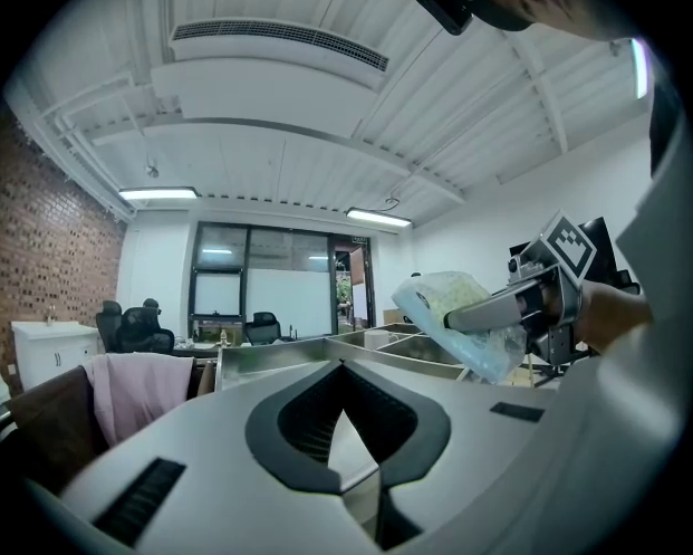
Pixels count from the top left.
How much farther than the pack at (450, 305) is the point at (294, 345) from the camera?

Roughly 0.34 m.

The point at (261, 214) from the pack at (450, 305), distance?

About 3.28 m apart.

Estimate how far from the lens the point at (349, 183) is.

The depth is 2.44 m.

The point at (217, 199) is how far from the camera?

Estimated at 2.26 m.

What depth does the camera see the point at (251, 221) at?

Roughly 2.80 m from the viewpoint.

